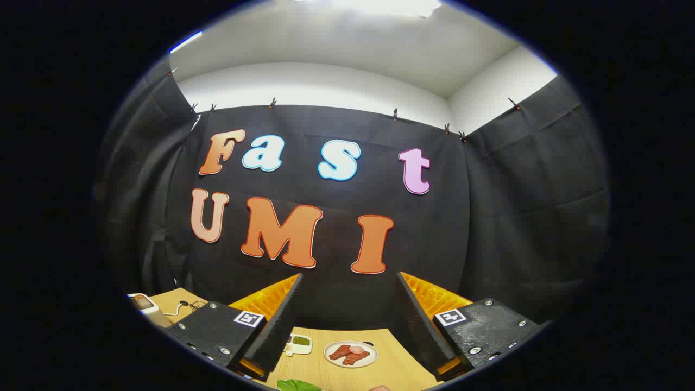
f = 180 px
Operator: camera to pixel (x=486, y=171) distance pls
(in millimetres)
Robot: about 845 millimetres
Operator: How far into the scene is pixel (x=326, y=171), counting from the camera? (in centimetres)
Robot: about 83.1 centimetres
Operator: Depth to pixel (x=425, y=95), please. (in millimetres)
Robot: about 1877 millimetres
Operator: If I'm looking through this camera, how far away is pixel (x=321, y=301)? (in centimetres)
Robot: about 67.5 centimetres
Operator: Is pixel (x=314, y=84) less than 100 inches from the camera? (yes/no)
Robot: yes
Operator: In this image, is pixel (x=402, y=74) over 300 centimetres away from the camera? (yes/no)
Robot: no
